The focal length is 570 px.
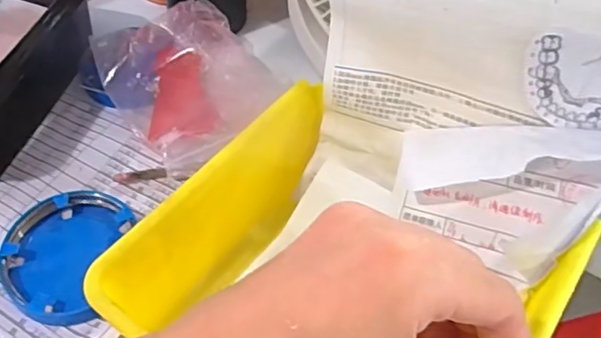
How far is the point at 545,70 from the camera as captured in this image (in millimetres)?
254

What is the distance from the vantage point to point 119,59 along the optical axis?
15.03 inches

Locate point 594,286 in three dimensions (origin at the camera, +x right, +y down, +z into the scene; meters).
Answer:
(0.149, 0.060, 0.334)

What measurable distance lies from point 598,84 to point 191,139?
0.21 m

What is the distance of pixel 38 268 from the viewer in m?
0.31

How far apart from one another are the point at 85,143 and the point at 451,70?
23.6cm

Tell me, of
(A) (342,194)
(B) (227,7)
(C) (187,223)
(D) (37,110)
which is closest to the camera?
(C) (187,223)

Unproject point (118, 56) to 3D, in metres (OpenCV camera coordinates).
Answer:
(-0.127, -0.079, 0.382)

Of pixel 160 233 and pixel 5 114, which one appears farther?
pixel 5 114

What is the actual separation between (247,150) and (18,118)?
17.2 centimetres

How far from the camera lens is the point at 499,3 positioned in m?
0.24

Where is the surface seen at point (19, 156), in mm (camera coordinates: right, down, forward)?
(-190, -8, 365)

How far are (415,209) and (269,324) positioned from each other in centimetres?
16.1

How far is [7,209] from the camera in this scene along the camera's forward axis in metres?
0.34

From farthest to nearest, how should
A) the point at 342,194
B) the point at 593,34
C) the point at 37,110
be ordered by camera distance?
1. the point at 37,110
2. the point at 342,194
3. the point at 593,34

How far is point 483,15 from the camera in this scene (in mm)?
248

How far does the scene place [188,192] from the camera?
268 millimetres

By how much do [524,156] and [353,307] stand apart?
0.440 ft

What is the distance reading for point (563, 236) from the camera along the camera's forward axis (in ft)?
0.85

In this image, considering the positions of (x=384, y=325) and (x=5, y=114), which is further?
(x=5, y=114)

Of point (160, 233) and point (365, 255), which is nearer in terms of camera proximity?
point (365, 255)

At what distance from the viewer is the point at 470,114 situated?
29.0 centimetres

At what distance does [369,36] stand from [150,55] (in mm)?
182
